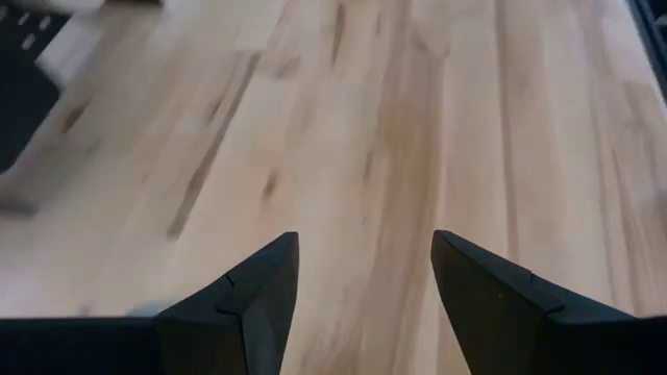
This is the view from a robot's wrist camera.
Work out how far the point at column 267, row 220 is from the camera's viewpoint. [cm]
23.9

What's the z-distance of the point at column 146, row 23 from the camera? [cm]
34.8

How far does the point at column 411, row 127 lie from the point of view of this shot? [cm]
28.0

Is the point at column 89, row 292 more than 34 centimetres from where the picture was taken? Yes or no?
No

